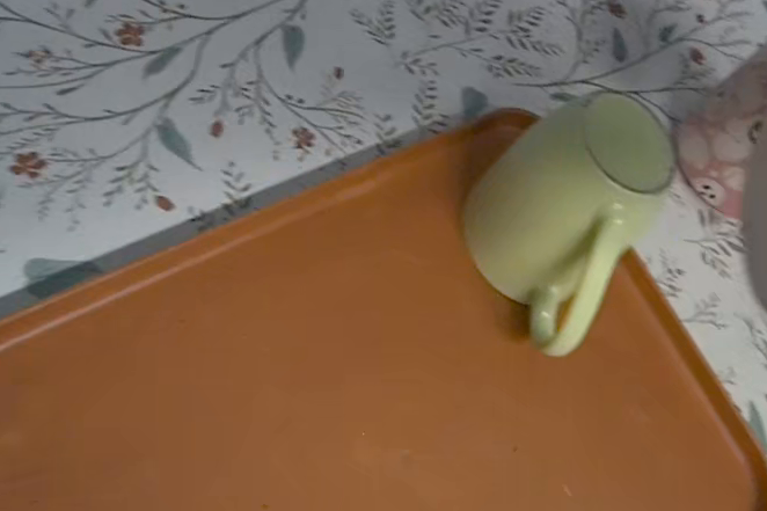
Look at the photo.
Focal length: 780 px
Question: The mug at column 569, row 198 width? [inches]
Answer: 3 inches

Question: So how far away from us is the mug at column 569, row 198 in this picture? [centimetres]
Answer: 37 centimetres

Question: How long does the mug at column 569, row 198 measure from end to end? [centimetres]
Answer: 12 centimetres

